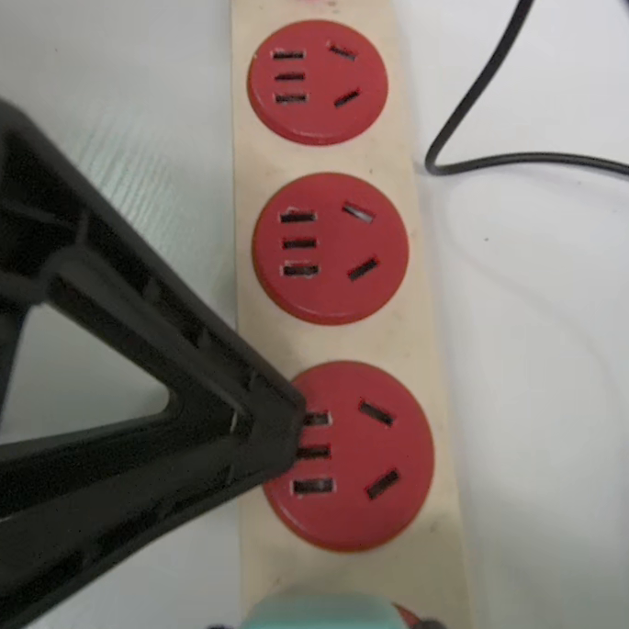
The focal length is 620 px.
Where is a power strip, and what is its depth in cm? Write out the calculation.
Pixel: (328, 244)
Opposite edges: (237, 296), (427, 275)
Apparent span = √((427 - 237)² + (296 - 275)²) = 191 px
Actual span ≈ 4.3 cm
Depth = focal length · actual span / apparent span = 620 · 4.3 / 191 = 14.0 cm
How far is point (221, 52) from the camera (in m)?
0.189
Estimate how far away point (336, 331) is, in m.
0.133
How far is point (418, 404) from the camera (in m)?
0.126
